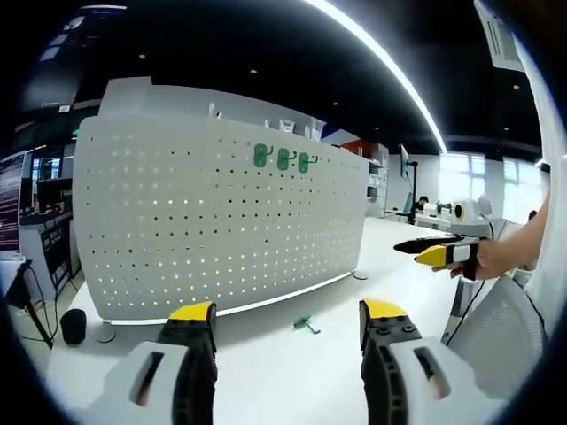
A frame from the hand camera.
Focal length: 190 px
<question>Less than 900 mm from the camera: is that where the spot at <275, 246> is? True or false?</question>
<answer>True</answer>
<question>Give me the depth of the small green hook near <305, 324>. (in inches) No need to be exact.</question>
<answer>Close to 13 in.</answer>
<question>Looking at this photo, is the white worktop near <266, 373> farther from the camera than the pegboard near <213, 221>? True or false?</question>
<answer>False</answer>
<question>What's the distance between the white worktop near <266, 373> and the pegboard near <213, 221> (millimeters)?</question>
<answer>They're about 259 mm apart.</answer>
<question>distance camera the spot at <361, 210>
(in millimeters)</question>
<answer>544 mm from the camera.</answer>
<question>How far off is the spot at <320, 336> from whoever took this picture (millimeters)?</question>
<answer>Roughly 292 mm from the viewpoint.</answer>
